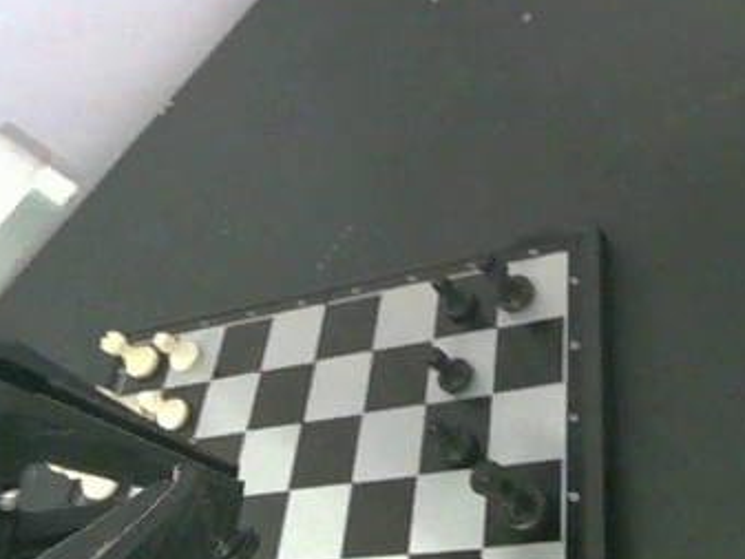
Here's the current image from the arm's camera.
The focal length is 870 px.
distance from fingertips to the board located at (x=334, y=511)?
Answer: 28.4 centimetres
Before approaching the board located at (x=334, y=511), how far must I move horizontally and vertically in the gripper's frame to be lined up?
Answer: left 7.5 centimetres, then down 19.1 centimetres
